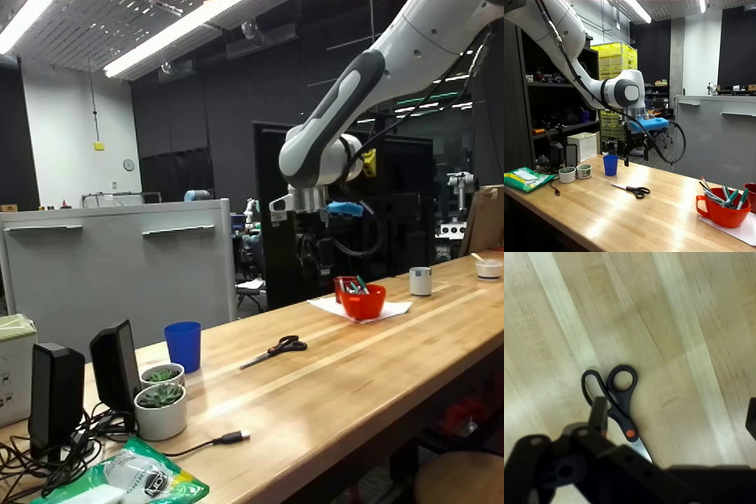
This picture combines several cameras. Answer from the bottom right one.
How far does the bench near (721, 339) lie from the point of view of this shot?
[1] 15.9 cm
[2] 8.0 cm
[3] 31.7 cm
[3] 31.7 cm
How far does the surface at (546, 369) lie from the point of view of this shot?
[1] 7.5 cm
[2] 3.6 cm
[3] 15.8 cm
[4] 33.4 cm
[4] 33.4 cm
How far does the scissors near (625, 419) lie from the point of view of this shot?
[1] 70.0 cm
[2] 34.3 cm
[2] 34.3 cm
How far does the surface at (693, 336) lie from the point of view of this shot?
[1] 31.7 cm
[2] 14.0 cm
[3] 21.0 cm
[1] 31.7 cm
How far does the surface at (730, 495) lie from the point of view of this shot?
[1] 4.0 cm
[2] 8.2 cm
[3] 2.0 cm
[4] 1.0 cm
[2] 8.2 cm
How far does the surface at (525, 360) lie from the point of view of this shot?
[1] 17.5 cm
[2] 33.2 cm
[2] 33.2 cm
